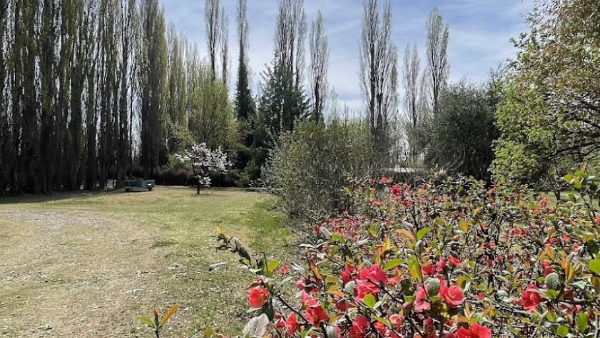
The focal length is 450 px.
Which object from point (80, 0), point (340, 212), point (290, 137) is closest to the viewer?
point (340, 212)

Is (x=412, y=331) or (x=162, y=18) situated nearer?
(x=412, y=331)

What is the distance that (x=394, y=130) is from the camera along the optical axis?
60.7ft

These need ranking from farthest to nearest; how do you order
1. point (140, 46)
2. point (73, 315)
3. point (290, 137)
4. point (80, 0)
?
point (140, 46), point (80, 0), point (290, 137), point (73, 315)

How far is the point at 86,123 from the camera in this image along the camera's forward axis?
18.9 metres

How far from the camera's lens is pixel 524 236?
7.51ft

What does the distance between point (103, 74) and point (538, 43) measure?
717 inches

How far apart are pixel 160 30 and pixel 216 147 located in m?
6.96

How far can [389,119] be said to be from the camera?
2569 cm

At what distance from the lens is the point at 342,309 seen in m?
1.24

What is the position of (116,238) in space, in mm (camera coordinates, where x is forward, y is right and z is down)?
(6831, -2801, 1066)

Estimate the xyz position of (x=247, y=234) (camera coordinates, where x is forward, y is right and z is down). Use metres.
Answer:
(7.21, -0.84, 1.05)

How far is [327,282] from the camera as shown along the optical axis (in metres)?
1.09

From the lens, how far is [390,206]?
405 cm

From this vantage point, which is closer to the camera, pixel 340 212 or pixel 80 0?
pixel 340 212

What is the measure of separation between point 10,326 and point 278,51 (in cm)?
2627

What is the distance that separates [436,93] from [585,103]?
17.8 meters

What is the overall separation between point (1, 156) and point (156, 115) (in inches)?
432

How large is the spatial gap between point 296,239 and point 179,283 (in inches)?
87.7

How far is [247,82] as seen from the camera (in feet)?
98.2

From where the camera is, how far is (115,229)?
772cm

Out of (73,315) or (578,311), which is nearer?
(578,311)

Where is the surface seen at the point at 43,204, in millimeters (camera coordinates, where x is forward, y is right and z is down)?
(12081, -6911, 976)
